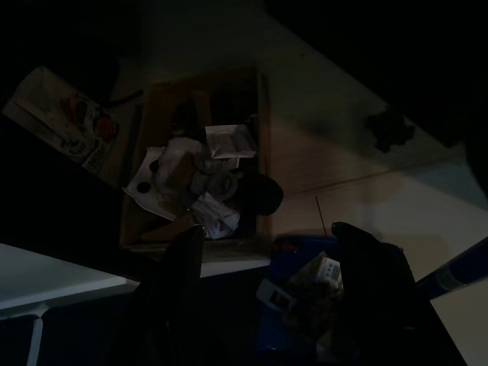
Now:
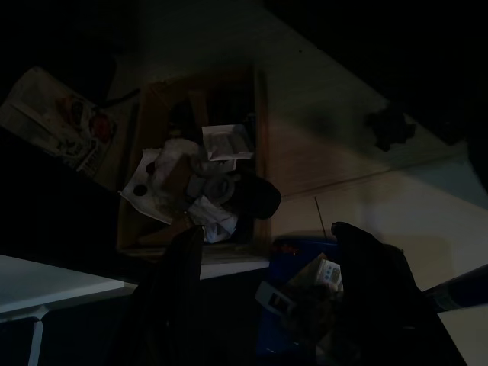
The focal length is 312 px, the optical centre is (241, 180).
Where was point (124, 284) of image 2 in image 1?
[126, 281]
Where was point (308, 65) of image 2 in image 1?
[309, 68]
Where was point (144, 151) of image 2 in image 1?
[148, 149]
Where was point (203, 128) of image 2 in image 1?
[207, 128]
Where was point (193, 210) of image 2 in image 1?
[196, 206]
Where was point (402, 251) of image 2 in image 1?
[401, 249]
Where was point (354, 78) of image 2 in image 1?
[354, 81]
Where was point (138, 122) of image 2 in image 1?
[142, 121]
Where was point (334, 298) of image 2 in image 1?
[334, 296]
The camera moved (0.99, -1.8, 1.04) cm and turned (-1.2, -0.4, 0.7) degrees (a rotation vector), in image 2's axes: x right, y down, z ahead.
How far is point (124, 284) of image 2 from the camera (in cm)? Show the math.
Same point in image 1: (126, 281)
Lens distortion: small
Without the rotation = (126, 281) rotated by (1.2, 0.4, -0.7) degrees = (130, 275)
Parallax in y = 275 - 284 = -9 px, too small to triangulate
Depth by eye ~ 72.2 cm
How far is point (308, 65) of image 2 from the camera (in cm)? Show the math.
Same point in image 1: (309, 68)
Lens distortion: small
Without the rotation = (309, 68) rotated by (1.2, 0.4, -0.7) degrees = (310, 60)
Parallax in y = 60 - 65 = -5 px, too small to triangulate
Depth by eye ~ 92.7 cm
